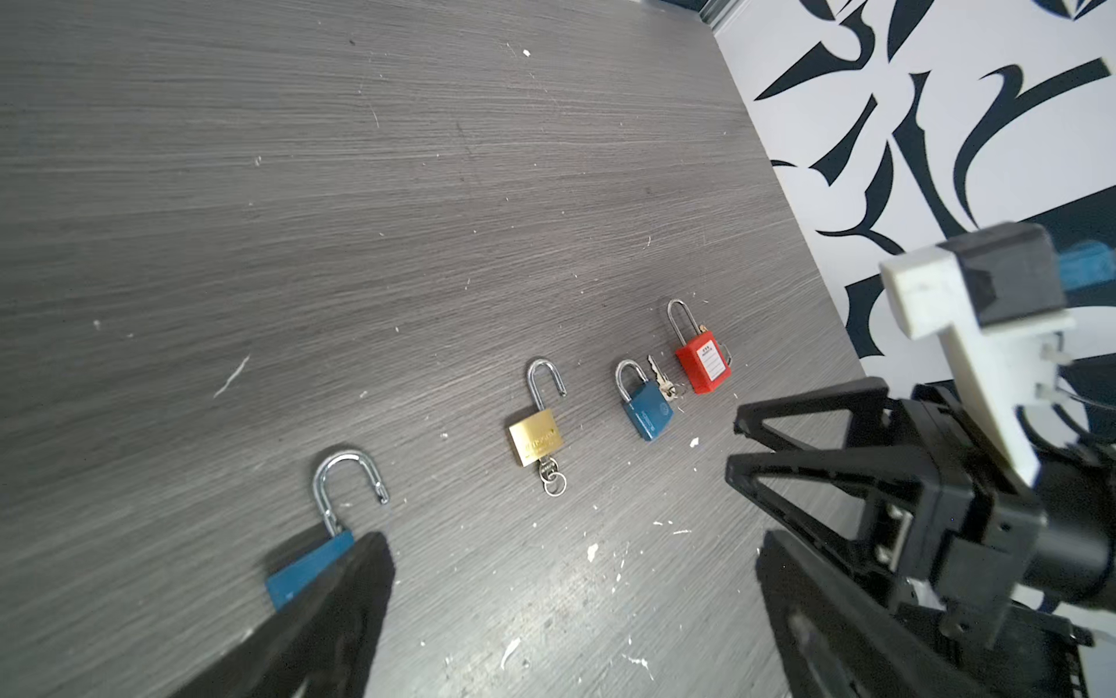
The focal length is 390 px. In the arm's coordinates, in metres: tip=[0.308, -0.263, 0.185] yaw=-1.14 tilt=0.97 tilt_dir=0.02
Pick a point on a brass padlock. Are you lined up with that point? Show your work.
Brass padlock: at (536, 437)
Going straight down, the gripper lands at: (422, 528)
Error right in the image ≈ 0.068 m
Error up in the image ≈ 0.052 m
Image right, in the arm's axes = (cos(yaw), sin(yaw)) = (cos(-1.14), sin(-1.14)) = (0.418, -0.909)
Image up, in the arm's axes = (-sin(yaw), cos(yaw)) = (0.909, 0.418)
Move = error right × image right + error up × image up = 0.068 × (0.418, -0.909) + 0.052 × (0.909, 0.418) = (0.076, -0.040) m
Goal = tip + move = (0.308, -0.263) + (0.076, -0.040) = (0.384, -0.303) m
Length of the move = √(0.076² + (-0.040)²) = 0.086 m
Lined up (within 0.02 m)? 0.086 ≥ 0.02, so no
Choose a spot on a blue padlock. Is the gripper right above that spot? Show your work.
Blue padlock: at (648, 410)
Going straight down, the gripper lands at: (422, 528)
Error right in the image ≈ 0.167 m
Error up in the image ≈ 0.079 m
Image right, in the arm's axes = (cos(yaw), sin(yaw)) = (cos(-1.14), sin(-1.14)) = (0.418, -0.909)
Image up, in the arm's axes = (-sin(yaw), cos(yaw)) = (0.909, 0.418)
Move = error right × image right + error up × image up = 0.167 × (0.418, -0.909) + 0.079 × (0.909, 0.418) = (0.142, -0.119) m
Goal = tip + move = (0.308, -0.263) + (0.142, -0.119) = (0.450, -0.382) m
Length of the move = √(0.142² + (-0.119)²) = 0.185 m
Lined up (within 0.02 m)? 0.185 ≥ 0.02, so no
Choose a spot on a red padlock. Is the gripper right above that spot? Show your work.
Red padlock: at (703, 362)
Going straight down, the gripper lands at: (422, 528)
Error right in the image ≈ 0.233 m
Error up in the image ≈ 0.128 m
Image right, in the arm's axes = (cos(yaw), sin(yaw)) = (cos(-1.14), sin(-1.14)) = (0.418, -0.909)
Image up, in the arm's axes = (-sin(yaw), cos(yaw)) = (0.909, 0.418)
Move = error right × image right + error up × image up = 0.233 × (0.418, -0.909) + 0.128 × (0.909, 0.418) = (0.214, -0.158) m
Goal = tip + move = (0.308, -0.263) + (0.214, -0.158) = (0.522, -0.421) m
Length of the move = √(0.214² + (-0.158)²) = 0.266 m
Lined up (within 0.02 m)? 0.266 ≥ 0.02, so no
